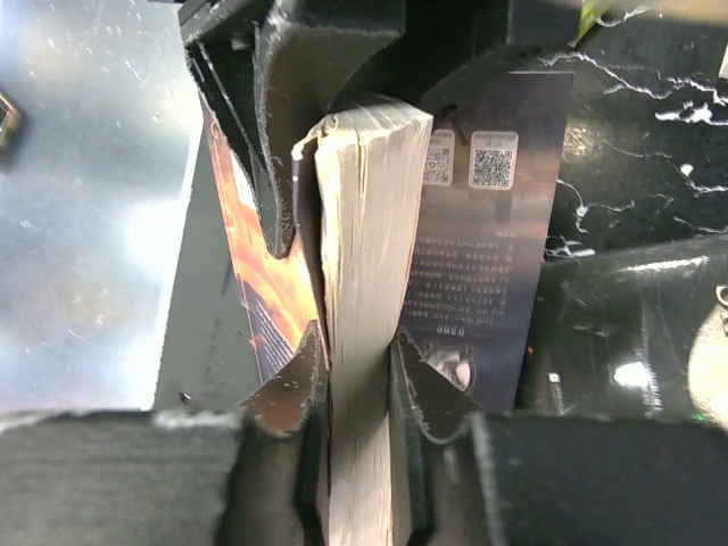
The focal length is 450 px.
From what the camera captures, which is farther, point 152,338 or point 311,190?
point 152,338

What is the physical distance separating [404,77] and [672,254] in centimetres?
21.0

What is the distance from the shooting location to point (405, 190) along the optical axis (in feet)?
0.360

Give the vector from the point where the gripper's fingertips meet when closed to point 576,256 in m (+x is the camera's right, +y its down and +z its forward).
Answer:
(0.129, -0.032, 0.122)

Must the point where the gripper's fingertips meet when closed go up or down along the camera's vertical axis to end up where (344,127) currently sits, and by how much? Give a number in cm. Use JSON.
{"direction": "up", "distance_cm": 5.2}

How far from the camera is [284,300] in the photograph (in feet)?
0.632

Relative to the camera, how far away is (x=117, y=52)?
43.2cm

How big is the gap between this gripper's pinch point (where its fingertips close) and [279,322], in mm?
71

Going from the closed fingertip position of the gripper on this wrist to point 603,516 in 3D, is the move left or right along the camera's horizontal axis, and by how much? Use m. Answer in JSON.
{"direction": "right", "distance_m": 0.020}

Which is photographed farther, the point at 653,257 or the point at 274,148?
the point at 653,257

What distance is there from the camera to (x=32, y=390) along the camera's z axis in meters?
0.478

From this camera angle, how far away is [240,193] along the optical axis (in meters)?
0.184

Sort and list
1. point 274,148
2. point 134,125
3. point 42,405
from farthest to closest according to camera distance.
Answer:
point 42,405, point 134,125, point 274,148

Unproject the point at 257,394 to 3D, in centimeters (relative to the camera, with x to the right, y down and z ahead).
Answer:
(-2.2, 2.4, 9.0)

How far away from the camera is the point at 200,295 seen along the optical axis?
384 mm

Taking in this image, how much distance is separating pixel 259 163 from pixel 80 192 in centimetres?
40.2

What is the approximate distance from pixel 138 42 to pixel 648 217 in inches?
18.05

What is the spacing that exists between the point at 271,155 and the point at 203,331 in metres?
0.297

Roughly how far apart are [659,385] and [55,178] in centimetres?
56.5

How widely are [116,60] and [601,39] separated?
428 millimetres

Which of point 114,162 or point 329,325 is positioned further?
point 114,162

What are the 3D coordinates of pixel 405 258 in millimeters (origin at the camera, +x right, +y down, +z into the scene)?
(10, -5, 121)

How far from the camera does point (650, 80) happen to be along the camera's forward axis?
25.6cm

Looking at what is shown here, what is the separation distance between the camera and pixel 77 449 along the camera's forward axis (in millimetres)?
35

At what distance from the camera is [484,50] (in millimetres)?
95

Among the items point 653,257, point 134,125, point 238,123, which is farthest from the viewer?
point 134,125

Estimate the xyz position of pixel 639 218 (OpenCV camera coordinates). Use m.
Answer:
(0.158, -0.034, 0.258)
